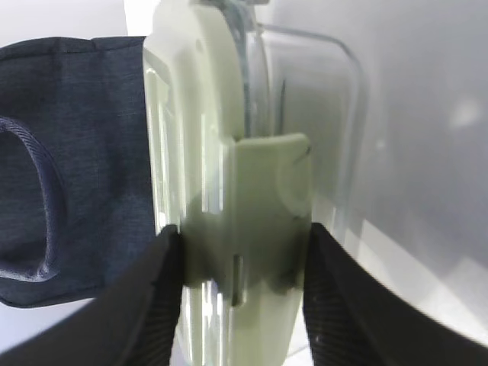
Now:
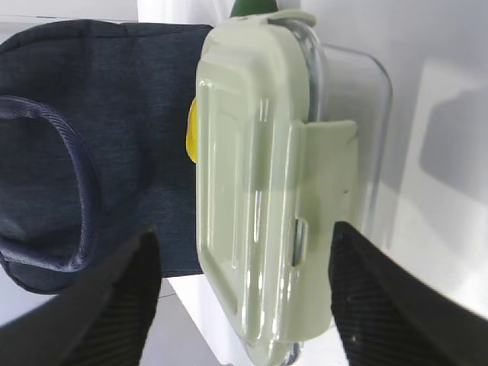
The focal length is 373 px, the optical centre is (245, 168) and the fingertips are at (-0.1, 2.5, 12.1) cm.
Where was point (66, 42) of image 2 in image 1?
[36, 59]
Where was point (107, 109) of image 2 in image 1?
[77, 121]
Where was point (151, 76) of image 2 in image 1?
[120, 87]
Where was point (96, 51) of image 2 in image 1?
[65, 66]
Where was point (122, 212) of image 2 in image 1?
[95, 221]
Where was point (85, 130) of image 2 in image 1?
[56, 142]
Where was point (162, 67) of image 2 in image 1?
[130, 77]
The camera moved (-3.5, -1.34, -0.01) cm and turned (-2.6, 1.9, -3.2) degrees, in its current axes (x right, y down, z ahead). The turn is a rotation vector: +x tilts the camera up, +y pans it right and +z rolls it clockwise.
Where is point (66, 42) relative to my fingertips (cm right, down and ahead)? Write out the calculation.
Match in image 1: (36, 59)
Lens distortion: small
Corrected for the turn = (36, 59) rotated by (2.6, -1.9, 3.2) degrees = (23, 26)
Shift in x = 23 - 66 = -43 px
Pixels from centre = 23 - 245 = -222 px
Depth = (focal length * move right - pixels from centre * move ahead) / shift = (373 * (-3.5) - (-222) * (-0.01)) / (-43) = (-1305.5 - 2.22) / (-43) = -1307.72 / (-43) = 30.4 cm
Right of the camera ≈ -14.5 cm
Down from the camera ≈ -10.2 cm
Offset = (right, down, depth) - fingertips = (-14.5, -10.2, 30.4) - (-0.1, 2.5, 12.1) = (-14.4, -12.7, 18.3) cm
Would closing now pinch that exact spot? no
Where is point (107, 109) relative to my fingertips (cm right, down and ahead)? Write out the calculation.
Match in image 1: (77, 121)
Lens distortion: small
Corrected for the turn = (77, 121) rotated by (2.6, -1.9, 3.2) degrees = (64, 93)
Shift in x = 64 - 107 = -43 px
Pixels from centre = 64 - 245 = -181 px
Depth = (focal length * move right - pixels from centre * move ahead) / shift = (373 * (-3.5) - (-181) * (-0.01)) / (-43) = (-1305.5 - 1.81) / (-43) = -1307.31 / (-43) = 30.4 cm
Right of the camera = (x - centre x) * depth / focal length = (107 - 245) * 30.4 / 373 = -11.2 cm
Down from the camera = (y - centre y) * depth / focal length = (109 - 168) * 30.4 / 373 = -4.8 cm
Offset = (right, down, depth) - fingertips = (-11.2, -4.8, 30.4) - (-0.1, 2.5, 12.1) = (-11.1, -7.3, 18.3) cm
Would closing now pinch that exact spot? no
